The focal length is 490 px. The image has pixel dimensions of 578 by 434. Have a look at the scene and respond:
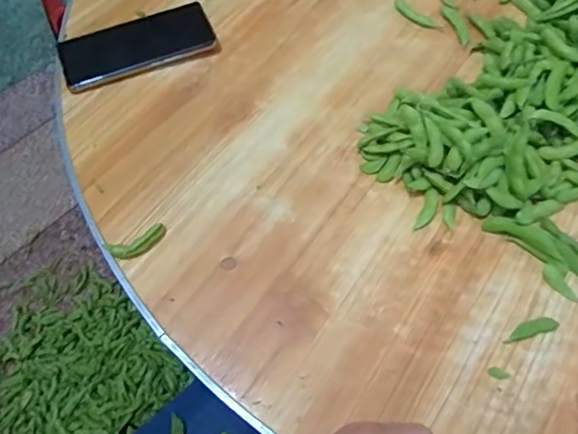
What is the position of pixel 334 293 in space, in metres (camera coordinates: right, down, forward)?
(0.038, 0.063, 0.407)

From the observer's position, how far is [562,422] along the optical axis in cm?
35.5

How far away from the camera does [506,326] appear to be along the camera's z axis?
392mm

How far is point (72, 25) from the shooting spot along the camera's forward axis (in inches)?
22.25

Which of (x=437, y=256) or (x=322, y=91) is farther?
(x=322, y=91)

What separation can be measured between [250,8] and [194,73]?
0.403 feet

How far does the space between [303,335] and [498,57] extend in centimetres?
35.4

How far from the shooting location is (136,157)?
0.477 metres

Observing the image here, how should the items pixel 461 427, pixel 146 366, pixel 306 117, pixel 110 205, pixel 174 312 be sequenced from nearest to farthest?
pixel 461 427 < pixel 174 312 < pixel 110 205 < pixel 306 117 < pixel 146 366

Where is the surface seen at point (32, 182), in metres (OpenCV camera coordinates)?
(-0.679, -0.091, 1.308)

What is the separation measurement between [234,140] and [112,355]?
28.97 inches

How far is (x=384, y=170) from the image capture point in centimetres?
46.2

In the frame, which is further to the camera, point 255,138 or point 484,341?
point 255,138

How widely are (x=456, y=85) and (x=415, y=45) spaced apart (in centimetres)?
9.8

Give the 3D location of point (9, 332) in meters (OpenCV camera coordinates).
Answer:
(-0.629, 0.259, 1.116)

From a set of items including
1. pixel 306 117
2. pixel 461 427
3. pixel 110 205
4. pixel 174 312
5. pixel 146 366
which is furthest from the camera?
pixel 146 366

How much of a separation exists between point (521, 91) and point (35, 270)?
3.765ft

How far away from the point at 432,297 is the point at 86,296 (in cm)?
97.2

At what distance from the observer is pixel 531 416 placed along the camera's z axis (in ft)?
1.173

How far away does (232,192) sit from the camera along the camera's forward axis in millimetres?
459

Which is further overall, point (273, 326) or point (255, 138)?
point (255, 138)

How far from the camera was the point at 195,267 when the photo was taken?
42.0 centimetres

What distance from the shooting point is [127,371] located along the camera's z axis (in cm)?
102.0
